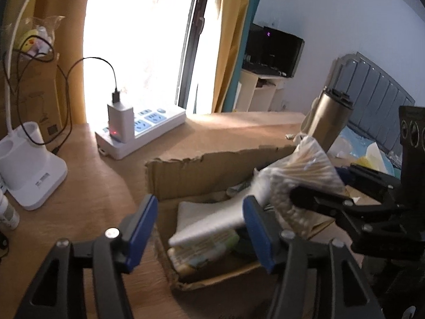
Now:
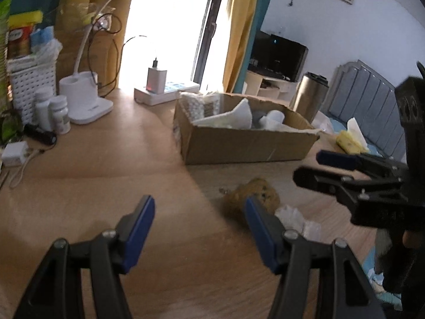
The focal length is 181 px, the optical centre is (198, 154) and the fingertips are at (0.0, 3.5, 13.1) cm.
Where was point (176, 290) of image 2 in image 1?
out of view
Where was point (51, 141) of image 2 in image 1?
[3, 244]
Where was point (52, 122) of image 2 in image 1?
out of view
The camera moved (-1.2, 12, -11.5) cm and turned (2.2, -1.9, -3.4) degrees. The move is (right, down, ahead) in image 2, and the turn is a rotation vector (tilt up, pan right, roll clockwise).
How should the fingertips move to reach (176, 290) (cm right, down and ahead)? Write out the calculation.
Match in image 1: out of view, so can't triangulate
Estimated depth ≈ 11.9 cm
Right of the camera ≈ -1.8 cm
Down from the camera ≈ 11.5 cm
From the fingertips = (right, down, depth) − fingertips = (-1.8, 11.5, 11.9) − (0.0, 3.5, 13.1) = (-1.8, 8.0, -1.2) cm
Between the fingers? no
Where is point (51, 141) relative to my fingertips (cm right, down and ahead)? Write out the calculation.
Match in image 1: (3, 244)
Lens distortion: too large to triangulate
Estimated depth ≈ 21.0 cm
Right of the camera ≈ -22.7 cm
Down from the camera ≈ -1.9 cm
From the fingertips = (right, down, depth) − fingertips = (-22.7, -1.9, 21.0) − (0.0, 3.5, 13.1) = (-22.7, -5.4, 7.9) cm
Between the fingers? no
